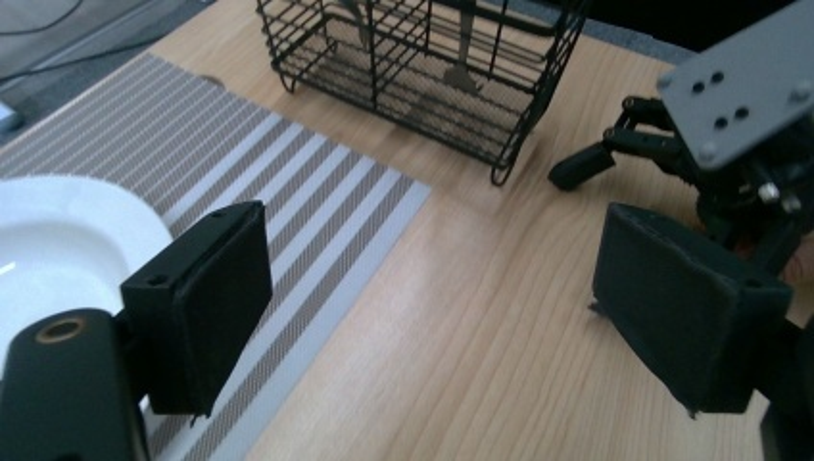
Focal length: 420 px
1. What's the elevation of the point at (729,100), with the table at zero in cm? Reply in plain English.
The point at (729,100) is 12.2 centimeters above the table.
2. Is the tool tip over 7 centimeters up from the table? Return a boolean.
True
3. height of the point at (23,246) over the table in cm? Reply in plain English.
Measured up from the table, the point at (23,246) is at 1.7 centimeters.
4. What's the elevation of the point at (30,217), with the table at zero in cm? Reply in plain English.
Measured up from the table, the point at (30,217) is at 2.7 centimeters.
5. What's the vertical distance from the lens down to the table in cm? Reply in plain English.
The lens's height over the table is 24.3 centimeters.
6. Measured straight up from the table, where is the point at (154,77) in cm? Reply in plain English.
The point at (154,77) is 0.0 centimeters above the table.
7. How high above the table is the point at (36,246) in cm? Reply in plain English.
The point at (36,246) is 1.6 centimeters above the table.
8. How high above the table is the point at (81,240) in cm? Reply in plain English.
The point at (81,240) is 2.0 centimeters above the table.
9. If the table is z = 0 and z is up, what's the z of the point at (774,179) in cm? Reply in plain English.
Relative to the table, the height of the point at (774,179) is 10.1 centimeters.
